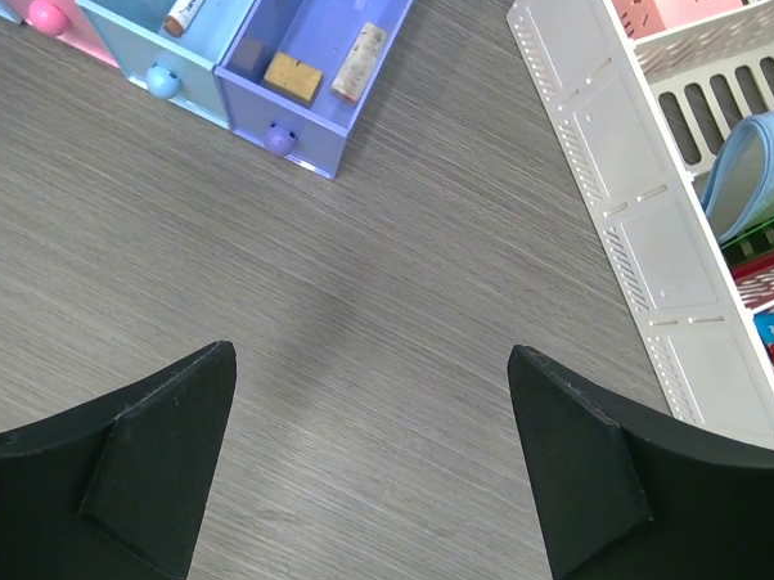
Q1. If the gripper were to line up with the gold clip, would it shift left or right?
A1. Aligning the TCP with the gold clip requires a shift to the left.

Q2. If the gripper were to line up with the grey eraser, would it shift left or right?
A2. Aligning the TCP with the grey eraser requires a shift to the left.

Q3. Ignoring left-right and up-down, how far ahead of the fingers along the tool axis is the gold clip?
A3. In the gripper's forward direction, the gap from the tips to the gold clip measures 9.1 inches.

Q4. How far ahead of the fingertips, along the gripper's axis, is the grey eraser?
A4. The grey eraser lies ahead of the gripper tips, along the gripper axis, by 10.2 inches.

